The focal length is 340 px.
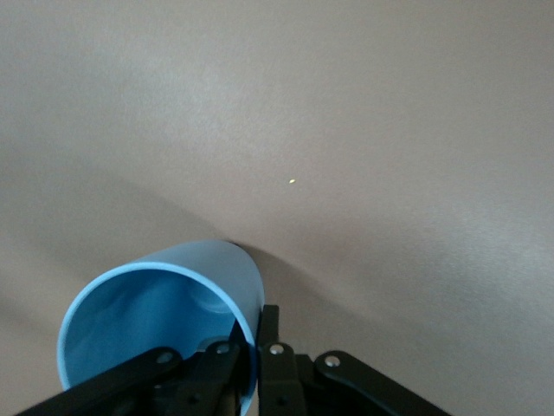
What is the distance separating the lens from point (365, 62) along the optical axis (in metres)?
0.210

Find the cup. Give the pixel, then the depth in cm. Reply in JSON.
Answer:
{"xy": [164, 324], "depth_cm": 19.4}

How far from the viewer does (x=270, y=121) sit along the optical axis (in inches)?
8.58

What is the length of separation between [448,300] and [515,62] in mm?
153

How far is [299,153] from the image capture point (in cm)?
21.8

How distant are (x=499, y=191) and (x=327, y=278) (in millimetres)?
122

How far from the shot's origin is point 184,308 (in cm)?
21.5

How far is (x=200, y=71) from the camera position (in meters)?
0.219

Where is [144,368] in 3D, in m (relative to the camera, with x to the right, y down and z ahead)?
(-0.044, 0.051, 0.108)

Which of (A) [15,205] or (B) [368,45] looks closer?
(B) [368,45]

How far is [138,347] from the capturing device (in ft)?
0.566

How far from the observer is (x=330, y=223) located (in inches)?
8.70

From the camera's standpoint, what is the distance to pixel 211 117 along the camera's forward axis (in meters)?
0.221

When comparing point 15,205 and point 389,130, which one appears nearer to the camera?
point 389,130

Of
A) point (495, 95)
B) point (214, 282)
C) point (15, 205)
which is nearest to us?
point (214, 282)

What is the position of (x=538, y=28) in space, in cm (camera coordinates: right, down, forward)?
(15.5, -11.0, 20.0)

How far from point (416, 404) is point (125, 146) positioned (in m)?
0.219

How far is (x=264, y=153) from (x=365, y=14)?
107 millimetres
